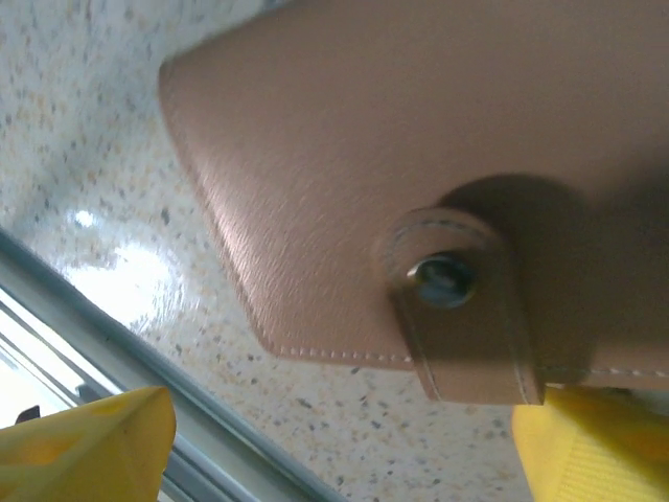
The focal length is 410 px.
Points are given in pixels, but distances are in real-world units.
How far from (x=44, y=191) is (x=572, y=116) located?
0.557 feet

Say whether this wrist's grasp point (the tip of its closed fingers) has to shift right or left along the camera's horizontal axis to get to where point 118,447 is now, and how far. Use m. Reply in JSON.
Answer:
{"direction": "left", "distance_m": 0.040}

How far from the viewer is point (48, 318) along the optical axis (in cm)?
20.0

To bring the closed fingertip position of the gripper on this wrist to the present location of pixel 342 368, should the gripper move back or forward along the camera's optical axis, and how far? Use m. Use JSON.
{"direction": "forward", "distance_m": 0.024}

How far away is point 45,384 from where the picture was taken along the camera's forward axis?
22.8 cm

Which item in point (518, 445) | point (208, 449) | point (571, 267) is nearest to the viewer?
point (571, 267)

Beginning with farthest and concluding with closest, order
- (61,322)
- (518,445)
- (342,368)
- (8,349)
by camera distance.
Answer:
1. (8,349)
2. (61,322)
3. (342,368)
4. (518,445)

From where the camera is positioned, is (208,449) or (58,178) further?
(208,449)

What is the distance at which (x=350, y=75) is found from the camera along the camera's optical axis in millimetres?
65

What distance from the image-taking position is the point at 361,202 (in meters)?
0.072

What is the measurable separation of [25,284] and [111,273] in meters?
0.079

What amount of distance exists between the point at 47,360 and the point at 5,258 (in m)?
0.059

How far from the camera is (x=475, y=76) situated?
0.058 meters

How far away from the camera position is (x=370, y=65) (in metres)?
0.063

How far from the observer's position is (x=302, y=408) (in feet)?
0.434

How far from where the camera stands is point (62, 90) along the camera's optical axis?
0.403 feet

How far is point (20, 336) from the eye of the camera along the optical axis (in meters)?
0.218

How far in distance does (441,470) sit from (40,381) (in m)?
0.228

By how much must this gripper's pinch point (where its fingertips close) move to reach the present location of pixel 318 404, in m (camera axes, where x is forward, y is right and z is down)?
(0.035, -0.007, 0.012)

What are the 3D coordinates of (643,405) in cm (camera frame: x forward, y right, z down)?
(8.2, 6.2, 3.0)

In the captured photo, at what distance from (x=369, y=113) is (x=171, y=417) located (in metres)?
0.078

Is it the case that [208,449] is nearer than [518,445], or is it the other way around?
[518,445]

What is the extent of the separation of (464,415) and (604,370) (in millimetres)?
44

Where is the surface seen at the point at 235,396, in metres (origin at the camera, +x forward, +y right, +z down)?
(0.147, -0.036, 0.051)

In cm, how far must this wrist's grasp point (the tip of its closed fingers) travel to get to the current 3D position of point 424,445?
3.7

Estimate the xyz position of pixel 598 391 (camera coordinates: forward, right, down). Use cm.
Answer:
(8.3, 5.4, 2.8)

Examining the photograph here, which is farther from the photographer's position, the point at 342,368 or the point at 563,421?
the point at 342,368
